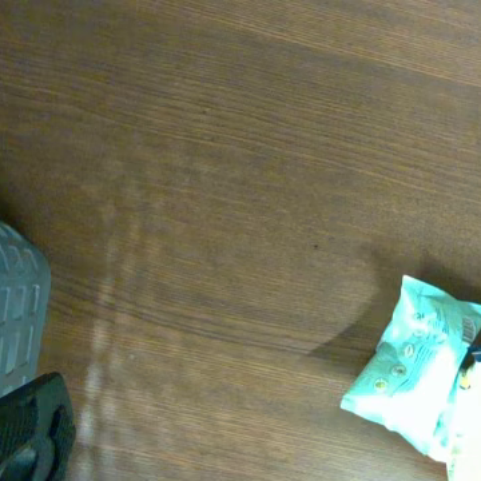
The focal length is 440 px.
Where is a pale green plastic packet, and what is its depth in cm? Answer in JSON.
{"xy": [397, 396], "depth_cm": 33.2}
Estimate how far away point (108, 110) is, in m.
0.38
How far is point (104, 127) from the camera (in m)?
0.38
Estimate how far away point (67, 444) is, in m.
0.09
